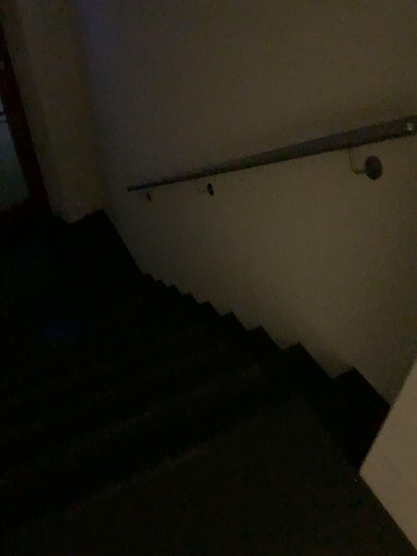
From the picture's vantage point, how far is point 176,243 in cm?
293

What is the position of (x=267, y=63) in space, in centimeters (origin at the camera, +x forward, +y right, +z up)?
(148, 19, 67)

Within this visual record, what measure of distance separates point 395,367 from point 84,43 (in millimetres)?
3210

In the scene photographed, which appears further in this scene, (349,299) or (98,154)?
(98,154)

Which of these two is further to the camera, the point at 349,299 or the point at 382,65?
the point at 349,299

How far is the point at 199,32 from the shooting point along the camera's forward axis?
1.81 meters

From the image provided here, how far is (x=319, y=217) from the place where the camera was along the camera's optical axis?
1.49 meters

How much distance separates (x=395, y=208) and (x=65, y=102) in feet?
11.5

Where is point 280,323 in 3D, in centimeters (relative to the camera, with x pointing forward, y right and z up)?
(197, 31, -22)

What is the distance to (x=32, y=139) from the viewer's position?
4156mm

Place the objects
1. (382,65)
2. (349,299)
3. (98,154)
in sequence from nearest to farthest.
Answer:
(382,65)
(349,299)
(98,154)

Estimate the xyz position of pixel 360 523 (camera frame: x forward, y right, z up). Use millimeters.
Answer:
(1210, 400, -658)

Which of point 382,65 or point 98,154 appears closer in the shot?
point 382,65

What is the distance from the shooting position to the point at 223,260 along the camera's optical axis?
2.32m

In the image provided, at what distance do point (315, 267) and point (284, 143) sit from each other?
0.43m

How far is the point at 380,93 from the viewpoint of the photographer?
110 centimetres

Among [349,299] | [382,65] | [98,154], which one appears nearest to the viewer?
[382,65]

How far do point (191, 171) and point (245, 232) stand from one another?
0.51 metres

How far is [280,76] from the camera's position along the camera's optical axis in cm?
144

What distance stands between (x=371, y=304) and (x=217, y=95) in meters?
1.03

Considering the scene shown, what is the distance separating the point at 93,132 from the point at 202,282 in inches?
89.5

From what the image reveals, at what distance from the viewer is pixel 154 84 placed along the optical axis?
94.3 inches

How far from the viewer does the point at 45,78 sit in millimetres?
3709
